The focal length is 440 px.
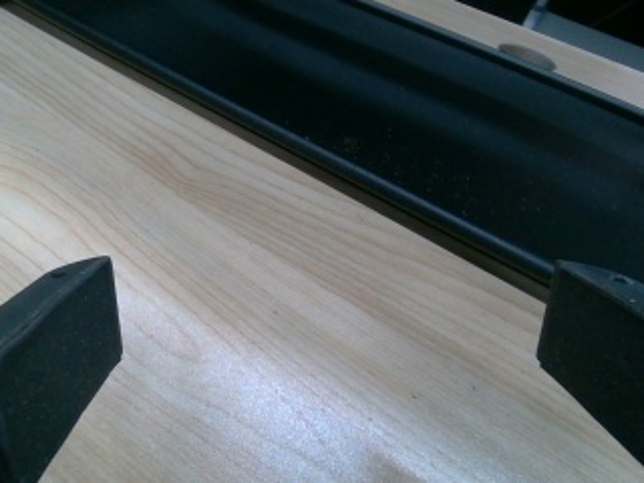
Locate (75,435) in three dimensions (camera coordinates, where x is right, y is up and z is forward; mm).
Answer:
(-84, -66, 142)

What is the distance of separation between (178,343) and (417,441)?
0.102 metres

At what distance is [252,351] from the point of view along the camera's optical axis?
181mm

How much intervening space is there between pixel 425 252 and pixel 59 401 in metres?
0.202

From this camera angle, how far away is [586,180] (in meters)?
0.301

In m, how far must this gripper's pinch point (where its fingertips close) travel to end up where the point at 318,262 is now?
0.110

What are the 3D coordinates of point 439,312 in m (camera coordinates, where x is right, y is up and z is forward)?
(0.057, -0.035, 0.218)

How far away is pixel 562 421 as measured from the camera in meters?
0.193

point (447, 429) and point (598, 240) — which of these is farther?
point (598, 240)

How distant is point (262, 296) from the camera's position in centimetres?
20.0

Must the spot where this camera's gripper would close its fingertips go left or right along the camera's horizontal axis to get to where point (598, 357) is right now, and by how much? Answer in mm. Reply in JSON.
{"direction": "right", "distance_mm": 49}

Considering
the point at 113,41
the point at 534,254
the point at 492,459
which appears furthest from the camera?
the point at 113,41

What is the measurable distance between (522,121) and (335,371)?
25.5 cm

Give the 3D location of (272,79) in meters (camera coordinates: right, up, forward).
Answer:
(-0.035, 0.114, 0.307)

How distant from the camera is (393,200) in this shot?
255 mm

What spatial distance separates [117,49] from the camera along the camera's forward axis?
303 millimetres

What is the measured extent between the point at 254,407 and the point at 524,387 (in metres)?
0.120

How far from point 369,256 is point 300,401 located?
89 mm

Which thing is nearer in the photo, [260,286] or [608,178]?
[260,286]

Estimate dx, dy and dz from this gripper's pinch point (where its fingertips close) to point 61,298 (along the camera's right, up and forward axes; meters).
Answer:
(-0.044, -0.003, -0.043)

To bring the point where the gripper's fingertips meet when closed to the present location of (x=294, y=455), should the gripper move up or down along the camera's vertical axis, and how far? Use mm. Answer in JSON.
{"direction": "down", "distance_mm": 71}

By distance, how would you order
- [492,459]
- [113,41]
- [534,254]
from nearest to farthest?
[492,459] < [534,254] < [113,41]

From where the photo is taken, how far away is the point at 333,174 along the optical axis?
26.9cm

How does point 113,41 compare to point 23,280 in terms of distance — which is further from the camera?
point 113,41

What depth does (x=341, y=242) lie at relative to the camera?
236 mm

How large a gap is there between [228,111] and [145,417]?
7.64 inches

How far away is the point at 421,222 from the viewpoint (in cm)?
25.9
